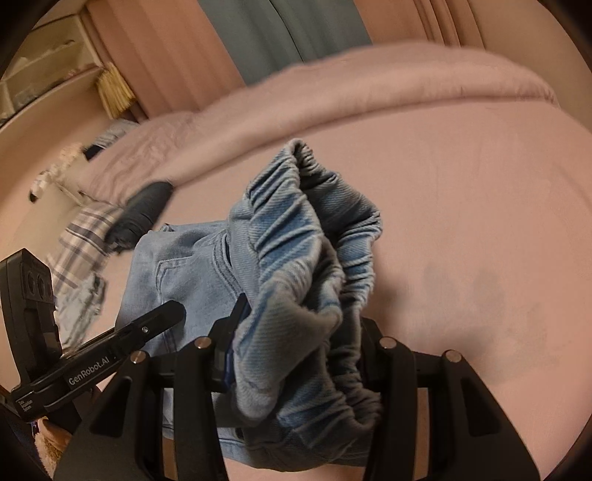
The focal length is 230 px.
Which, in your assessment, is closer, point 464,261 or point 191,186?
point 464,261

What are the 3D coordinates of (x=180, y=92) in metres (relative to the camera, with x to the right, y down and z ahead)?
(-0.789, -1.028, 1.156)

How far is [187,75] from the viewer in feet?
3.486

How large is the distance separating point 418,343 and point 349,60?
100.0cm

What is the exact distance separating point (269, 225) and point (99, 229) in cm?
89.7

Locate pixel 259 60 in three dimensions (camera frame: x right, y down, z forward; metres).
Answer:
(-0.205, -1.034, 0.974)

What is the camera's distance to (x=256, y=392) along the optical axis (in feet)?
0.198

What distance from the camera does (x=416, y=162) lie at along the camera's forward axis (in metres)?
0.271

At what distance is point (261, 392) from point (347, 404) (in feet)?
0.096

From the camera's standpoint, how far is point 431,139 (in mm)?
292

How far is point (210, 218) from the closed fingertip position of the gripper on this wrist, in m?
0.330

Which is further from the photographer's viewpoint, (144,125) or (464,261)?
(144,125)

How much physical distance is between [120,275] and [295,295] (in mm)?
602

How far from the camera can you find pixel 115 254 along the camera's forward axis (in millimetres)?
585

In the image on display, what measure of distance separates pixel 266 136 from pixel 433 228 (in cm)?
44.9

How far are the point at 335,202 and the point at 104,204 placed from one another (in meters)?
1.051

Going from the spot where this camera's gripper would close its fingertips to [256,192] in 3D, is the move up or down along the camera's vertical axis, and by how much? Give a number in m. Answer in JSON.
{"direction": "up", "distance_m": 0.056}

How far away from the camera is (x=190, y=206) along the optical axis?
1.653 feet

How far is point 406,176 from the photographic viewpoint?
0.261 m

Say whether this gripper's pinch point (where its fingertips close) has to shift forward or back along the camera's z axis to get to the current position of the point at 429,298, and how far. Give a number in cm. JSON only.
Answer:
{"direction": "forward", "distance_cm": 2.7}

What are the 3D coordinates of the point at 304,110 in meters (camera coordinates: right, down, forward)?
(0.021, -0.305, 0.460)

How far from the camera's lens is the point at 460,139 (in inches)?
10.34

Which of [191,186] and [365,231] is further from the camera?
[191,186]

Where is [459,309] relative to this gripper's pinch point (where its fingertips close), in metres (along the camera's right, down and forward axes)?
(0.127, 0.015, 0.008)

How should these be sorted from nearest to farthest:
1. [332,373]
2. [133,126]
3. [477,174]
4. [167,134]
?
[332,373] < [477,174] < [167,134] < [133,126]

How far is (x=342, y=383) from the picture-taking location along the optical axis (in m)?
0.067

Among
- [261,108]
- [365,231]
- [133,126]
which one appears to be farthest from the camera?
[133,126]
